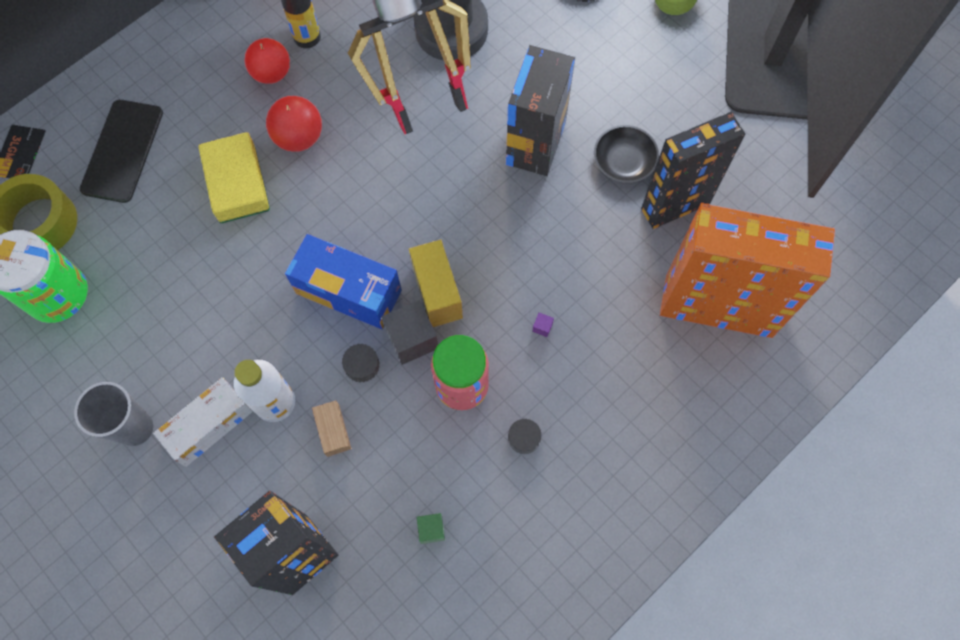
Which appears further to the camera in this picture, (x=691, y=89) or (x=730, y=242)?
(x=691, y=89)

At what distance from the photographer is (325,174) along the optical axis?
1301 mm

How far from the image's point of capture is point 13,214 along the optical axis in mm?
1277

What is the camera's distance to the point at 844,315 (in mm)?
1222

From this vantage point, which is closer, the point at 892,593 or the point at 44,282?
the point at 44,282

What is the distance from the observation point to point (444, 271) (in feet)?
3.865

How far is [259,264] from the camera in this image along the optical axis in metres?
1.255

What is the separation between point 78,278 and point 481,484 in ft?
1.988

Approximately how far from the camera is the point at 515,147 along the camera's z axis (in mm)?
1249

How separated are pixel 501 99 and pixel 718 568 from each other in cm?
103.9

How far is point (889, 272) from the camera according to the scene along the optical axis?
1242 millimetres

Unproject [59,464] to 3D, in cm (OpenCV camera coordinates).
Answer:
(-54.2, 18.6, 116.5)

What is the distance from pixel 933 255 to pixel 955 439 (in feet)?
2.623

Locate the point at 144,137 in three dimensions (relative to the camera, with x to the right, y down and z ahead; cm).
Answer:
(-48.8, -26.6, 131.5)

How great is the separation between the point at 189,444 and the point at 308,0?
64.4cm

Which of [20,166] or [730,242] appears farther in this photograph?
[20,166]

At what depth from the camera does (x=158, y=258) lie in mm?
1260
